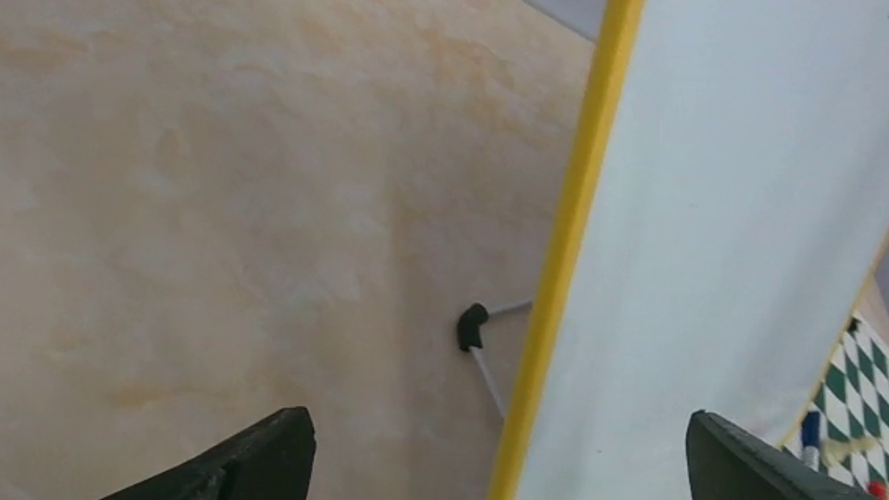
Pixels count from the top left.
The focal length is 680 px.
<question>With a tolerance of 4 centimetres, is the gripper pointed at the whiteboard located at column 774, row 78? (Y/N)</question>
<answer>N</answer>
<question>What forward advance puts the fingertips level with the whiteboard located at column 774, row 78?</question>
<answer>10 centimetres</answer>
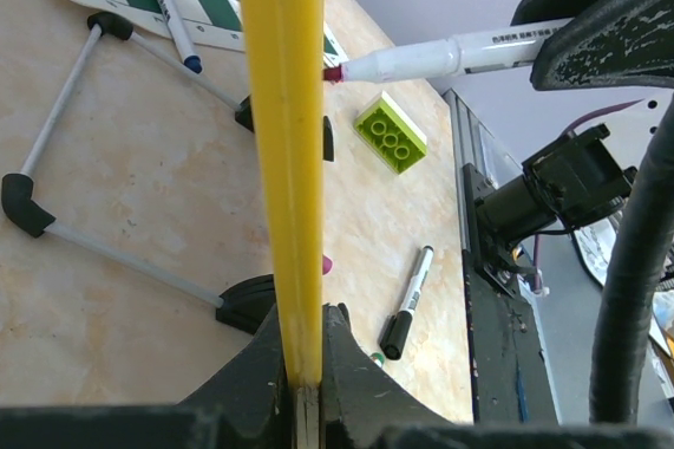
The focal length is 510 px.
<question>With a tolerance of 4 centimetres, is the gripper pointed at the marker located at column 472, row 52? (Y/N)</question>
<answer>N</answer>
<question>What forward advance puts the fingertips level with the lime-green plastic brick located at column 390, row 131?</question>
<answer>30 centimetres</answer>
